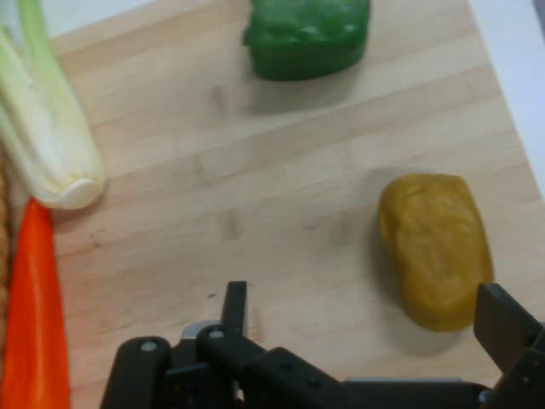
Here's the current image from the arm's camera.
Estimate the potato's real width, not how big it looks in the image.
A) 0.032 metres
B) 0.019 metres
C) 0.054 metres
D) 0.011 metres
C
Nearer to camera: the potato, or the celery?
A) the celery
B) the potato
B
Please, the length of the potato?
A) 0.044 metres
B) 0.095 metres
B
How far away from the viewer does the pepper sit?
A) 1.133 metres
B) 0.611 metres
C) 0.329 metres
C
